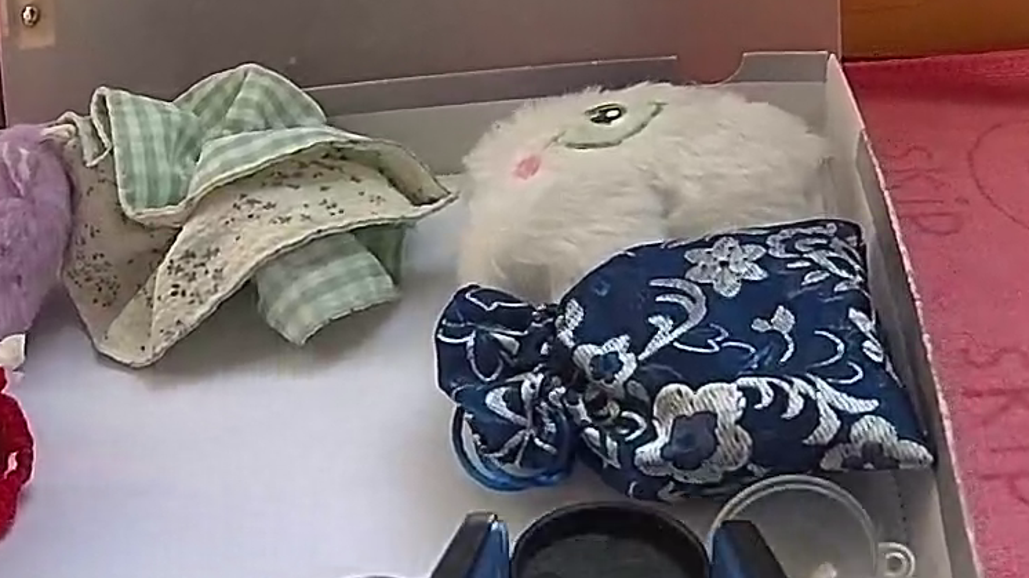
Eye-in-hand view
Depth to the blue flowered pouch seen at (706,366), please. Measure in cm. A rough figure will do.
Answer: Approx. 19 cm.
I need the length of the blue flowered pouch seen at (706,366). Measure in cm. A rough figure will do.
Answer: Approx. 8 cm.
